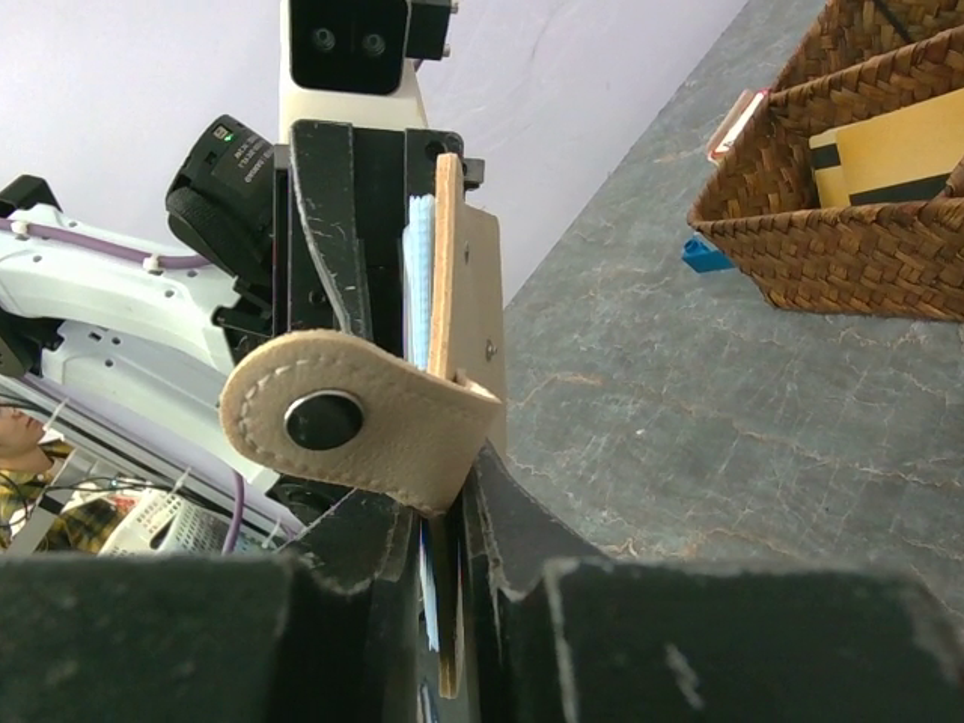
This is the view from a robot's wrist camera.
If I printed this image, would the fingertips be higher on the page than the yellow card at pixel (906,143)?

No.

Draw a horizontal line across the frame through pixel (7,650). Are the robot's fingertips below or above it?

Above.

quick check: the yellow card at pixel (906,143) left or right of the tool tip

Right.

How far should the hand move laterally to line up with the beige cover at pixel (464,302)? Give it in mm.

5 millimeters right.

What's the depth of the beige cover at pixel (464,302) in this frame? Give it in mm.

121 millimeters.

